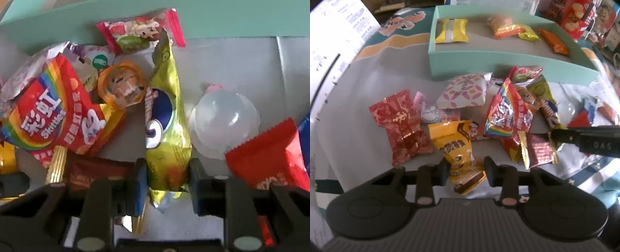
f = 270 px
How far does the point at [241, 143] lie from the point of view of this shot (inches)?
roughly 6.7 inches
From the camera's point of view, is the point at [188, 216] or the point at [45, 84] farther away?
the point at [45, 84]
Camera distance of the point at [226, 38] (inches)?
roughly 8.2 inches
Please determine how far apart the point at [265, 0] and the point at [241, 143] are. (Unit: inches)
roughly 4.0 inches
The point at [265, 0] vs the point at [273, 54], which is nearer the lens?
the point at [265, 0]
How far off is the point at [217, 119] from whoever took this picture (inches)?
roughly 7.1 inches
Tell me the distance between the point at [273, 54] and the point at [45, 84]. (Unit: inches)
roughly 7.1 inches
